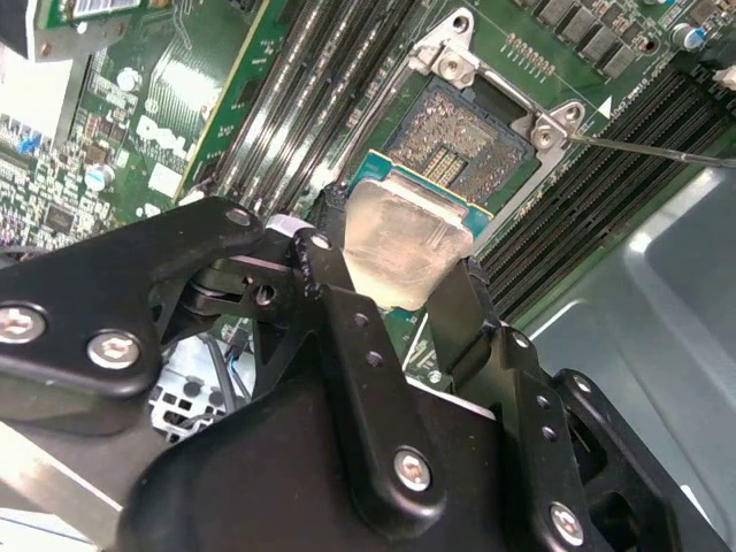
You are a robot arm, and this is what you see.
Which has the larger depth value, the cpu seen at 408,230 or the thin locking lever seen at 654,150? The thin locking lever.
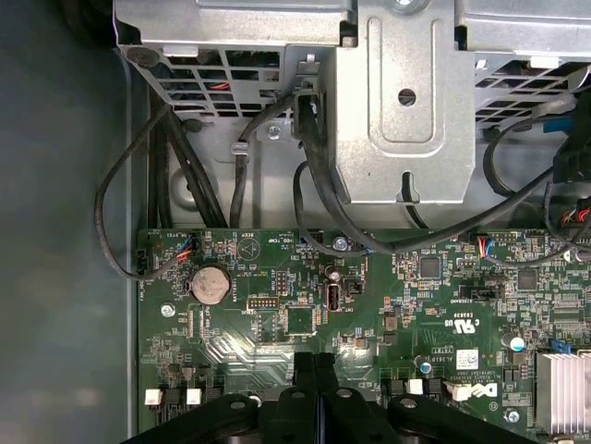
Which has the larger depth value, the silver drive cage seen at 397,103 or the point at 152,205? The point at 152,205.
